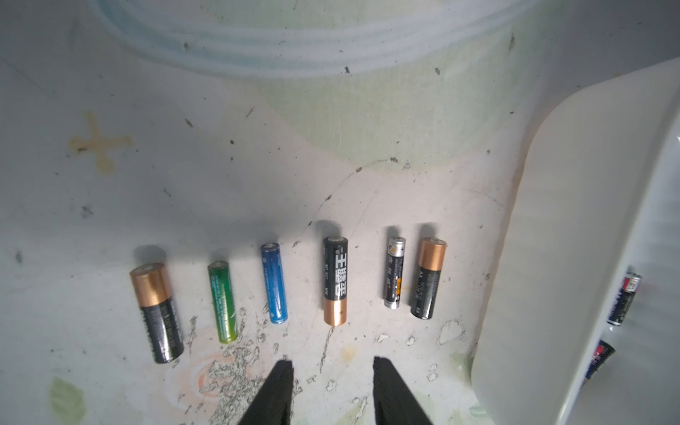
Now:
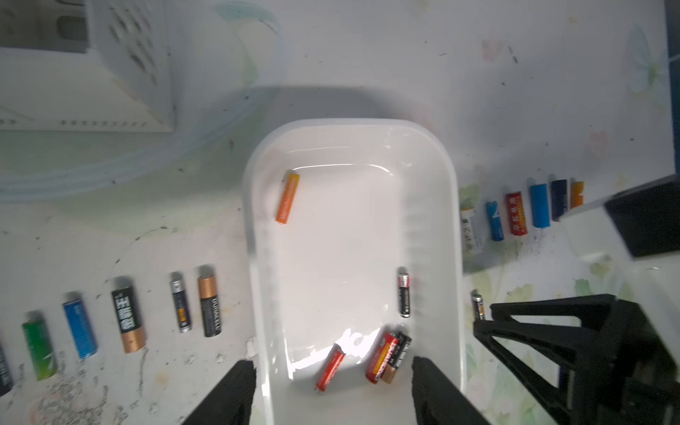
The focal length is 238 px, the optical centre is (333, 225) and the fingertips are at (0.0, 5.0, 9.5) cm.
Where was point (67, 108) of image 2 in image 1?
out of view
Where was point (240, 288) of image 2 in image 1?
[457, 261]
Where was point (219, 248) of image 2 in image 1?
[450, 204]
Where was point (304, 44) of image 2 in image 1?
out of view
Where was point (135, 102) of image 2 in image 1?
out of view
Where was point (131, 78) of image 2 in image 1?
out of view
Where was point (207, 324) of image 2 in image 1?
[424, 304]
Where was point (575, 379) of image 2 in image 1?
out of view
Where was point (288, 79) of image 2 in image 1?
out of view
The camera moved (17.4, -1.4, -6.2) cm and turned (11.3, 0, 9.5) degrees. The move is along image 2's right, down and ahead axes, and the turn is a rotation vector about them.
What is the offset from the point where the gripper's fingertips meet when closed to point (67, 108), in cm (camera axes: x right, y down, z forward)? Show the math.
In image 1: out of view, so can't triangulate
Estimated depth ≈ 15.3 cm
Right of the camera ≈ -17.0 cm
Down from the camera ≈ -7.1 cm
From the fingertips = (right, down, depth) - fingertips = (-17.0, -7.1, 15.3) - (0.0, 5.0, 9.5) = (-17.0, -12.1, 5.8) cm
Between the fingers? no
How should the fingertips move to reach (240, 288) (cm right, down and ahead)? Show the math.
In image 1: (457, 261)
Lens distortion: small
With the camera's turn undone = (457, 261) rotated by (-11.3, 0, -9.5) degrees = (471, 288)
Parallax in x = 471 - 240 = 231 px
Pixels from centre = 471 - 333 = 138 px
Depth = (focal length * move right - pixels from centre * move ahead) / parallax = (238 * 17.4 - 138 * (-6.2)) / 231 = (4141.2 - (-855.6)) / 231 = 4996.8 / 231 = 21.6 cm
Right of the camera ≈ -8.4 cm
Down from the camera ≈ 5.3 cm
From the fingertips = (right, down, depth) - fingertips = (-8.4, 5.3, 21.6) - (0.0, 5.0, 9.5) = (-8.4, 0.3, 12.1) cm
Between the fingers? no
